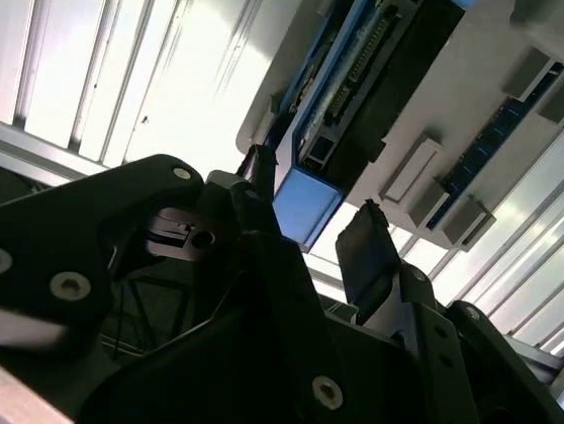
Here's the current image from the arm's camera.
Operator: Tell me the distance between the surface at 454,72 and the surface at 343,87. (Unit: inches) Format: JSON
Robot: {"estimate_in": 7.0}
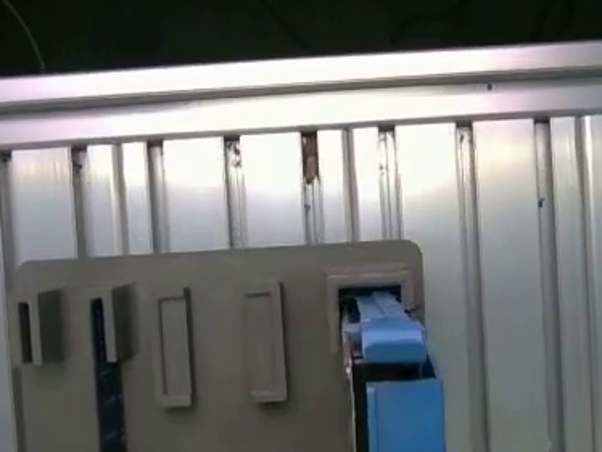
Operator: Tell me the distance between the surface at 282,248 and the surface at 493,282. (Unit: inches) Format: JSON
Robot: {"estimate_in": 4.3}
